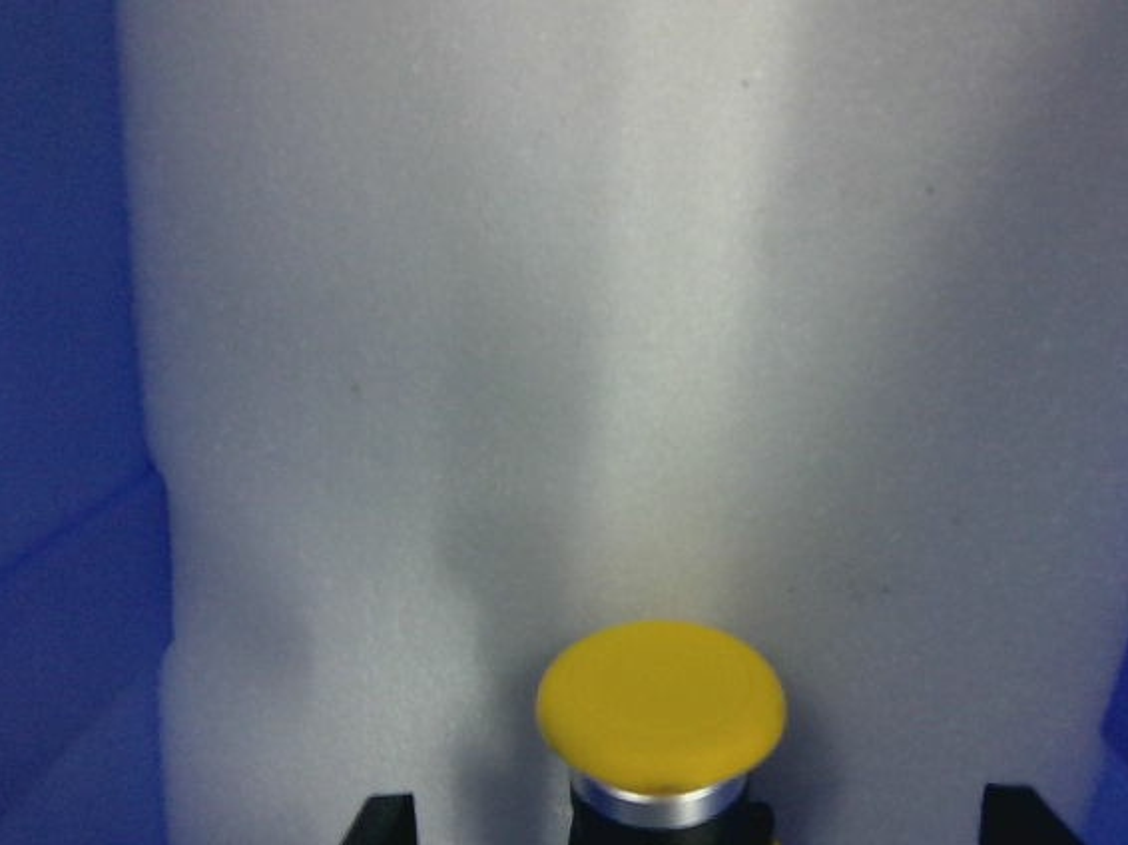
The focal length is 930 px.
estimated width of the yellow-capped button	1.5 in
